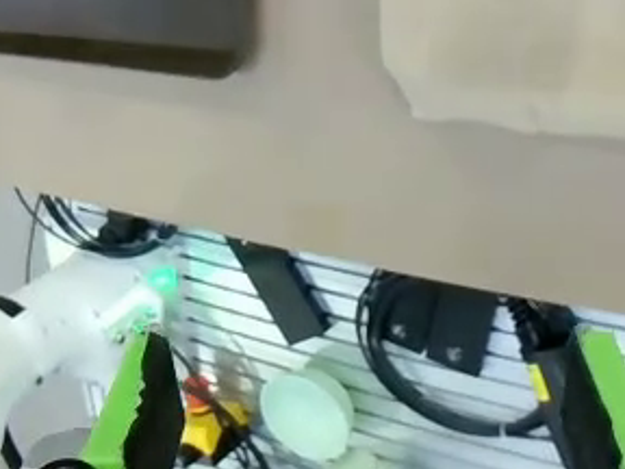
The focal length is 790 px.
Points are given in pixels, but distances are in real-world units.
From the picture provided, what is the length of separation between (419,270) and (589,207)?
0.148 m

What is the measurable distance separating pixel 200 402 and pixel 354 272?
0.291 meters

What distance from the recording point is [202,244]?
0.931 m

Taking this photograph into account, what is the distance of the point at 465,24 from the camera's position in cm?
49.6

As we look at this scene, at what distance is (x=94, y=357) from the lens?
37.31 inches

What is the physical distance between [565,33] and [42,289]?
0.692m

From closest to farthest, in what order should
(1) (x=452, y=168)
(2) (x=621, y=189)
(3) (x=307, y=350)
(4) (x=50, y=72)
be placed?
(2) (x=621, y=189) → (1) (x=452, y=168) → (4) (x=50, y=72) → (3) (x=307, y=350)

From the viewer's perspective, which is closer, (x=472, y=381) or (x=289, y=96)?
(x=289, y=96)

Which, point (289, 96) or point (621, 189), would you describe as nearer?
point (621, 189)

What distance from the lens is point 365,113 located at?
58.6 centimetres

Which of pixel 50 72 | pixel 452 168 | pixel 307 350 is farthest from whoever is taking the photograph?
pixel 307 350

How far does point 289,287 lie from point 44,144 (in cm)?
30.8

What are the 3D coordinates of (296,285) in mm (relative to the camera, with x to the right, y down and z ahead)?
(-18, 56, 866)

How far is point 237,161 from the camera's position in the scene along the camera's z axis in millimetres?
668

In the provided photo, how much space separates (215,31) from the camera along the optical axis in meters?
0.623

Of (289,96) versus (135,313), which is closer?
(289,96)

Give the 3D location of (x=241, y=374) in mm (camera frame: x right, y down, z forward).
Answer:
(-90, 177, 986)

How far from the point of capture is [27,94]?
78.5 centimetres

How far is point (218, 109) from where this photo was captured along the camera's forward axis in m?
0.657

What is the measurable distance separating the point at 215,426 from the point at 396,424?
228mm

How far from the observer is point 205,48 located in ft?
2.084

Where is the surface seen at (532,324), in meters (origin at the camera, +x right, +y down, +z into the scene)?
(0.204, 0.087, 0.715)

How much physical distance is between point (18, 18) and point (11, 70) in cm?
6.3
